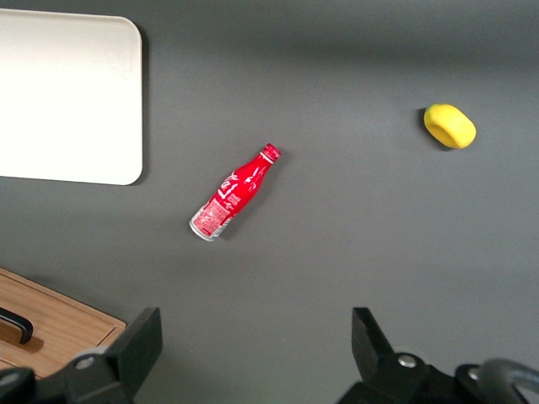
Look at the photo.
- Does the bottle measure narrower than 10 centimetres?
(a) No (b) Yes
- (b)
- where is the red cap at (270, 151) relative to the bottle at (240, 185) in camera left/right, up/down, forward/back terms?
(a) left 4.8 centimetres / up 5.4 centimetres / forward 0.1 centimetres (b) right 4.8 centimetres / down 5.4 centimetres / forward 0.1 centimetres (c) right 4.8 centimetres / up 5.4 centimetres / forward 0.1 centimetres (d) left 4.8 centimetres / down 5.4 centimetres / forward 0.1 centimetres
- (c)
